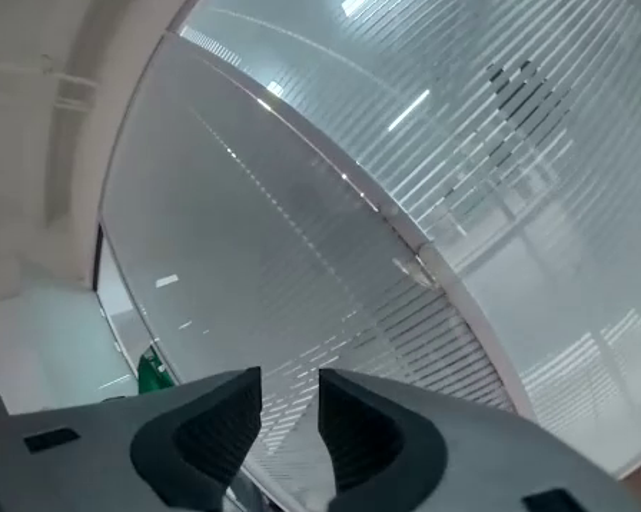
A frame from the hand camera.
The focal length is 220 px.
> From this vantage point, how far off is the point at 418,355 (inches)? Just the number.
14.1
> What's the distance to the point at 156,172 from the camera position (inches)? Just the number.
23.3
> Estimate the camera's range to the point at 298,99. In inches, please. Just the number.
14.6
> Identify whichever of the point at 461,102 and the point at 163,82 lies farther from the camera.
point at 163,82
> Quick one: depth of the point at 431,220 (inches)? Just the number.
12.7
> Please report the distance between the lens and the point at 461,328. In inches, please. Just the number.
12.8
